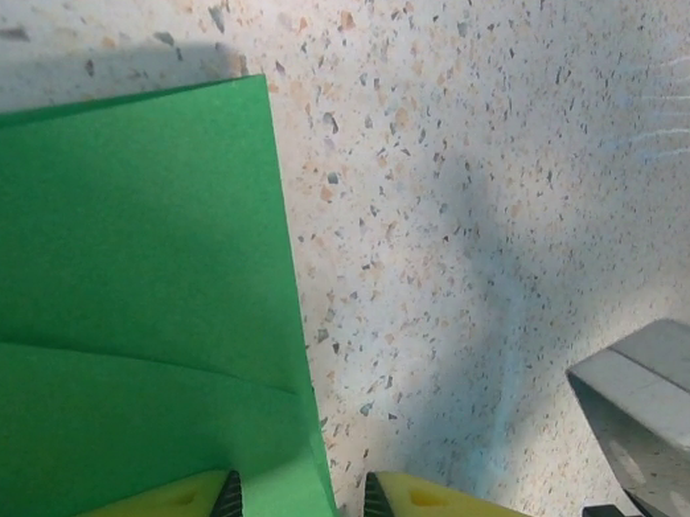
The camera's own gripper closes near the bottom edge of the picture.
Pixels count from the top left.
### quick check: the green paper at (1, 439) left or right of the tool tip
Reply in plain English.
With the gripper as reference, the green paper at (1, 439) sits to the left.

